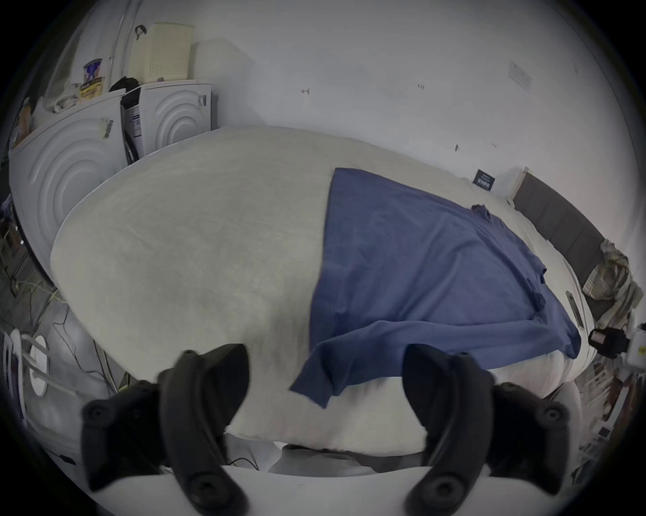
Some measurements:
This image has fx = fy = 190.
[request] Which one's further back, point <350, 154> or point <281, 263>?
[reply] Point <350, 154>
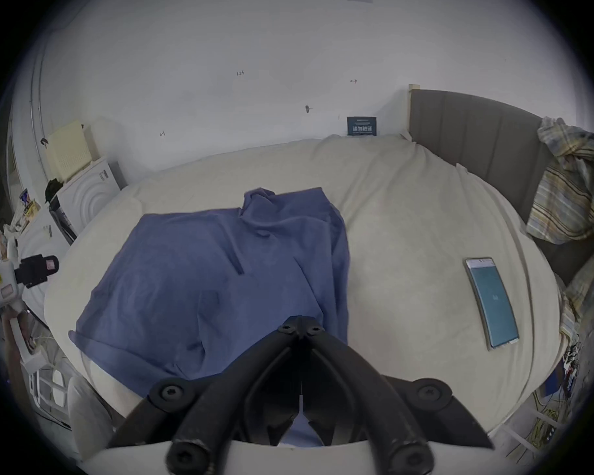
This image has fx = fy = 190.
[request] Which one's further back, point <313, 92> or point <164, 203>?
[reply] Point <313, 92>
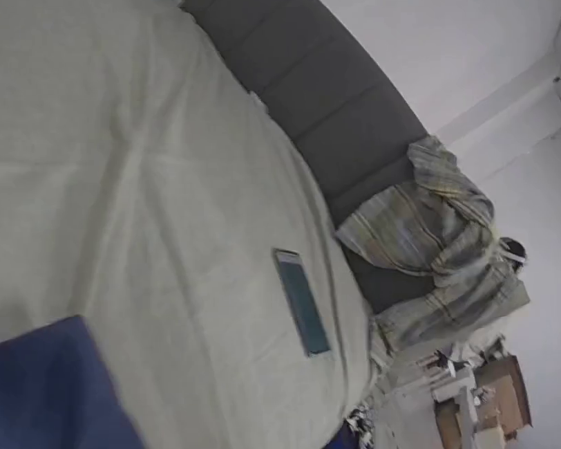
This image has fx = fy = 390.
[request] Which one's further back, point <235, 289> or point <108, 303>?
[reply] Point <235, 289>
